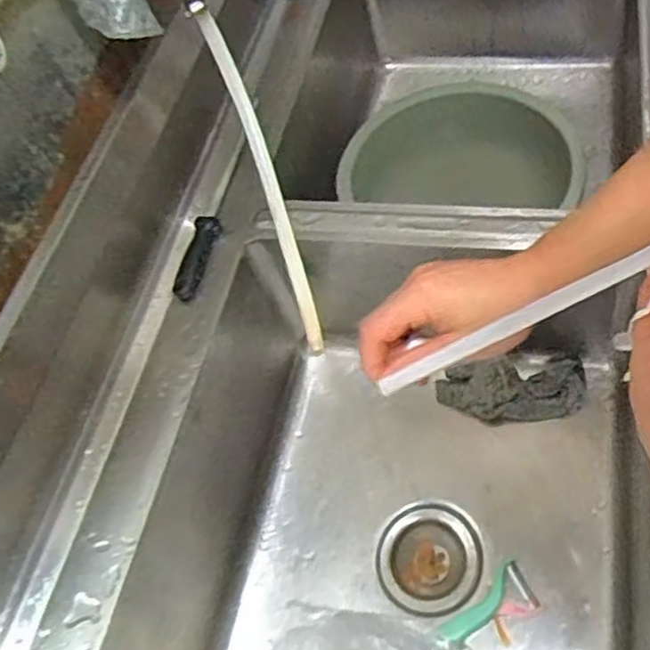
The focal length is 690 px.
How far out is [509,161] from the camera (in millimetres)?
996

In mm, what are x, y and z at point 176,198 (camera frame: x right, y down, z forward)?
(-159, -142, 785)

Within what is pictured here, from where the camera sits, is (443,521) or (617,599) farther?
(443,521)

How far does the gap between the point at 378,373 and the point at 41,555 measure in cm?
33.8

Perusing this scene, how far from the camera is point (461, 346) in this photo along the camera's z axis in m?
0.372

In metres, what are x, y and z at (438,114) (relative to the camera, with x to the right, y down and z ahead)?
(0.167, -0.308, 0.977)

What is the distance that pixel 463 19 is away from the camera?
1105 millimetres

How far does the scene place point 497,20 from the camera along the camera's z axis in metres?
1.085

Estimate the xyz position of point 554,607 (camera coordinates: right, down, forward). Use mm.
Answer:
(245, 297, 732)

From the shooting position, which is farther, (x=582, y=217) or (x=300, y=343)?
(x=300, y=343)

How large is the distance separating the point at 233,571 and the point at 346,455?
0.588 ft

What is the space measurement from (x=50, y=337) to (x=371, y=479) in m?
0.410

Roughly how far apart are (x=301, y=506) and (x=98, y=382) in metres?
0.294

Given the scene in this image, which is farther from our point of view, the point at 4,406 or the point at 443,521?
the point at 443,521

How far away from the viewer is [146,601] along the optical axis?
64.3 cm

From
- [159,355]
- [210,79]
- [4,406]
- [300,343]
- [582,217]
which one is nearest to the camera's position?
[582,217]

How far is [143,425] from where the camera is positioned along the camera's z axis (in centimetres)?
66.8

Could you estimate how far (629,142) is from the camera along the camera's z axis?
3.291 feet

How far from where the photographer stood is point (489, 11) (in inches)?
42.37

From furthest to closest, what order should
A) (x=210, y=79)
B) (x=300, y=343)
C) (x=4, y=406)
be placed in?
1. (x=300, y=343)
2. (x=210, y=79)
3. (x=4, y=406)

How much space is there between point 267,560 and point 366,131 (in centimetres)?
56.3

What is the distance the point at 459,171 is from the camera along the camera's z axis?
39.33 inches

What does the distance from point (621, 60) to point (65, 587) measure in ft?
3.190
